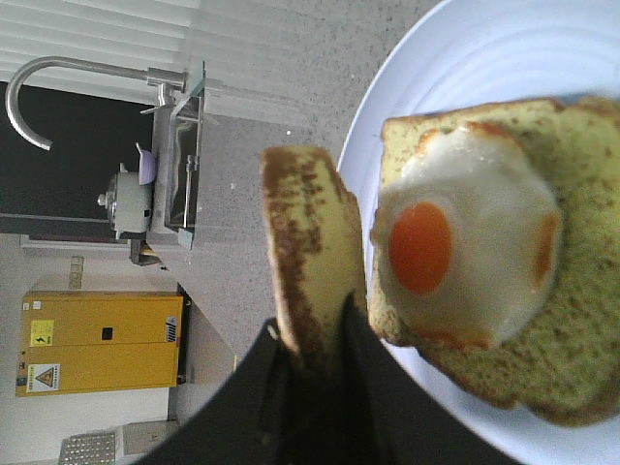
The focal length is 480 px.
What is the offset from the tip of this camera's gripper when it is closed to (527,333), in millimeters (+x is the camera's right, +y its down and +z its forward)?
(68, 4, 38)

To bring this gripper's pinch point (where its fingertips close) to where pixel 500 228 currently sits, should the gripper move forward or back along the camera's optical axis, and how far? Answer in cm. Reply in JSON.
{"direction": "forward", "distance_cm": 4.1}

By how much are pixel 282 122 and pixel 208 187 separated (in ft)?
1.203

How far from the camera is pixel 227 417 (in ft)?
0.240

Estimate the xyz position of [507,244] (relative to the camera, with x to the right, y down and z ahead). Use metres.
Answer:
(0.064, 0.008, 0.155)

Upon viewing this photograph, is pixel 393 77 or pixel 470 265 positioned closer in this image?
pixel 470 265

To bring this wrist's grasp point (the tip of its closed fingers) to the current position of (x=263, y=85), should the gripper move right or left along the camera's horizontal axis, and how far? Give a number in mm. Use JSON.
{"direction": "left", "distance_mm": 54}

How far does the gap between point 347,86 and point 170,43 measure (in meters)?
1.177

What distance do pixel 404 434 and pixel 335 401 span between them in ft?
0.098

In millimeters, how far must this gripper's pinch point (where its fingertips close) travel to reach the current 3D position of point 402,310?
100

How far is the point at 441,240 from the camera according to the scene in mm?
180

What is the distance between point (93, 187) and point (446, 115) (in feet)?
6.692

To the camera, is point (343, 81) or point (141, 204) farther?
point (141, 204)

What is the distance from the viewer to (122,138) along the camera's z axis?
1998 millimetres

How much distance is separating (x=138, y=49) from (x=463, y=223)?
146.5 cm

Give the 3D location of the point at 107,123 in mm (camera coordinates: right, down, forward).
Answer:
(-822, -402, 1973)

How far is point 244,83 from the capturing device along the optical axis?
63.7 centimetres

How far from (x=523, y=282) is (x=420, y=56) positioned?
0.123 metres

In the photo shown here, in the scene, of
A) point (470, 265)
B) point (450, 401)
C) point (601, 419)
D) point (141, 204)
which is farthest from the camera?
point (141, 204)

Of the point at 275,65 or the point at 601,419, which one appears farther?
the point at 275,65

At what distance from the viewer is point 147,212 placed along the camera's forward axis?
1856 mm

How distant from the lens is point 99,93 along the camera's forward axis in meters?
1.899

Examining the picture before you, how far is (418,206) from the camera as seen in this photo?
7.78 inches

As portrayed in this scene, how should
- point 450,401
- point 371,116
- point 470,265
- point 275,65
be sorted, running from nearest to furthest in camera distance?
1. point 470,265
2. point 450,401
3. point 371,116
4. point 275,65

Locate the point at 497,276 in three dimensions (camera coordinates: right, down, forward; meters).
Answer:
(0.062, 0.018, 0.157)

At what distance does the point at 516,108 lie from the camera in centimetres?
16.4

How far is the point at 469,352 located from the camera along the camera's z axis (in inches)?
7.08
